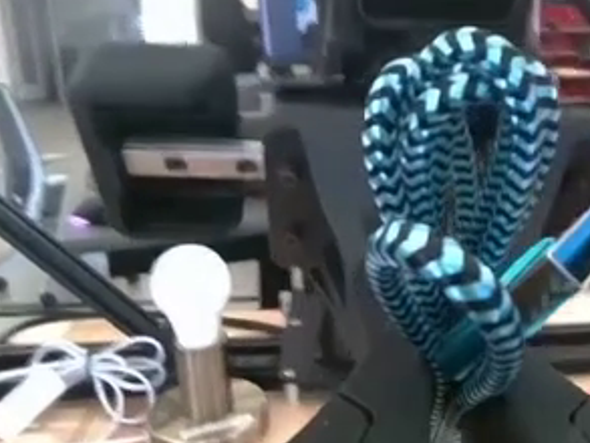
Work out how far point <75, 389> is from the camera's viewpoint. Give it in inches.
23.3 inches.
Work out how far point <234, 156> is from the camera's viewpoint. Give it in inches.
7.4 inches.
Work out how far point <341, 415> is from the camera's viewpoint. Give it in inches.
2.7 inches.
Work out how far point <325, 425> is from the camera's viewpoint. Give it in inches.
2.7 inches.
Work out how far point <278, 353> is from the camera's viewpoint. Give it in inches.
24.2 inches.
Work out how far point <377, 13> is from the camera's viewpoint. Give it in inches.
7.1 inches.
